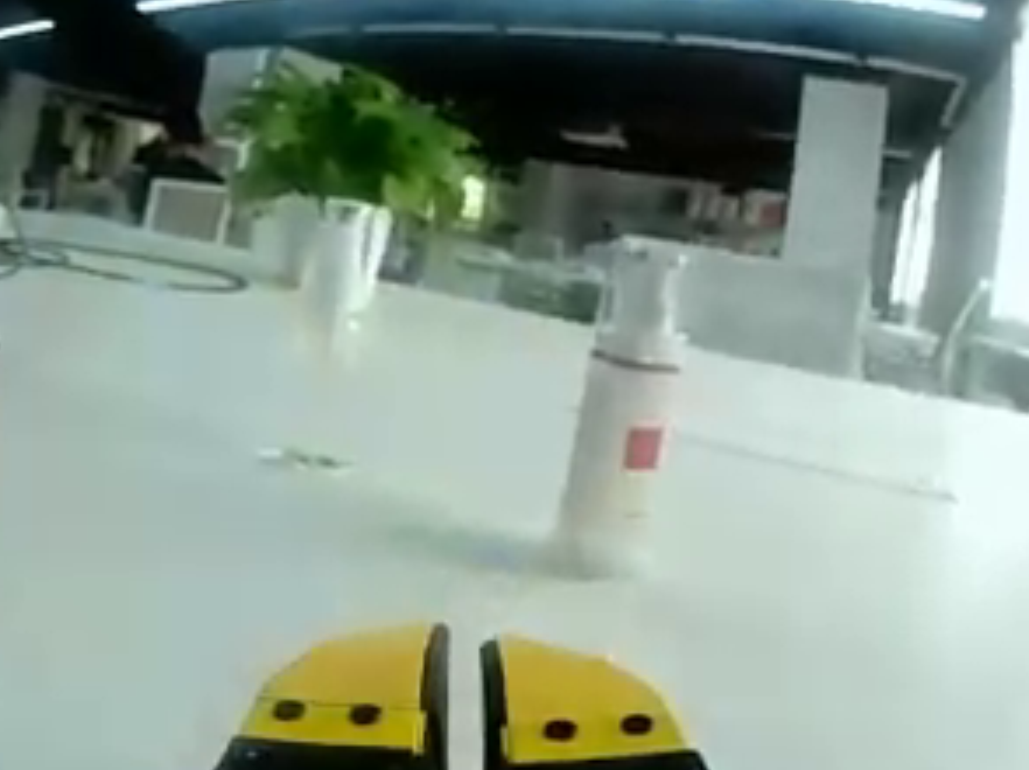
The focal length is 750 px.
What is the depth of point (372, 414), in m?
0.44
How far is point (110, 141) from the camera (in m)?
4.64
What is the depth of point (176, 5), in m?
4.61
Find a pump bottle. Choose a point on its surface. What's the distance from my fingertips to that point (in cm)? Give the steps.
Where the fingertips would meet: at (543, 585), depth ≈ 12.8 cm
Pump bottle: at (617, 442), depth ≈ 25.2 cm
Forward = object depth - fingertip depth = 25.2 - 12.8 = 12.4 cm
Right of the fingertips ≈ 3.6 cm
Down from the fingertips ≈ 0.1 cm
Distance = √(forward² + right² + down²) = √(12.4² + 3.6² + 0.1²) = 12.9 cm
